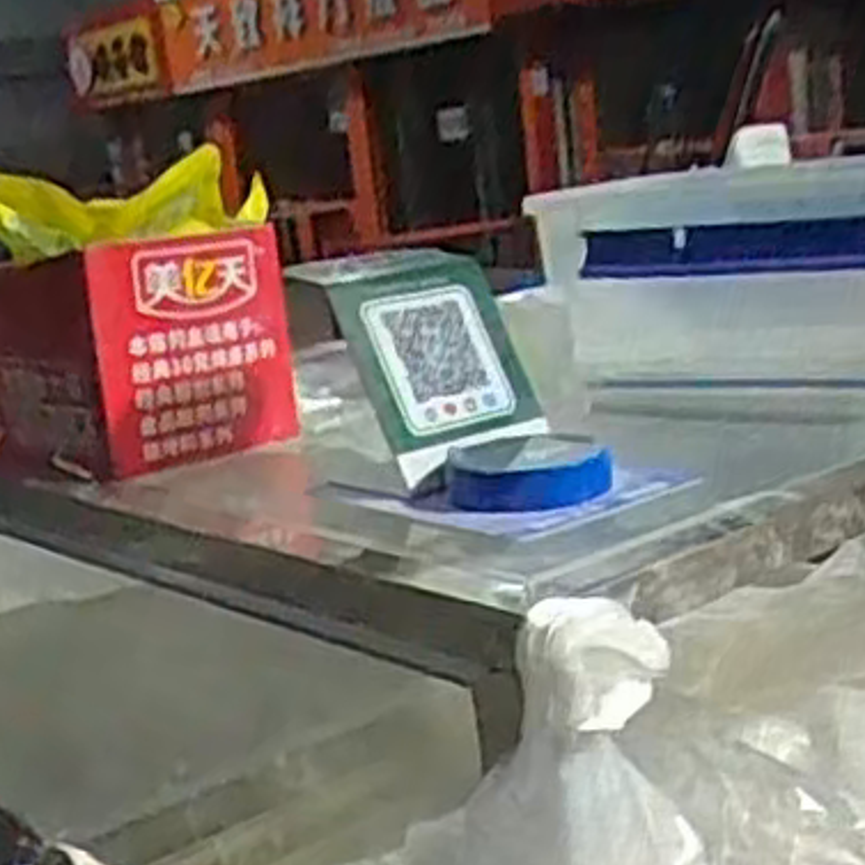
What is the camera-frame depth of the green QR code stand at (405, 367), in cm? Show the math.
Edge pixels: (319, 261), (417, 488)
True size across the line of sight ≈ 12.9 cm
Size in pixels = √((417 - 319)² + (488 - 261)²) = 247 px
Focal length ≈ 1400 px
Depth = focal length · true size / size in pixels = 1400 · 12.9 / 247 = 73.1 cm
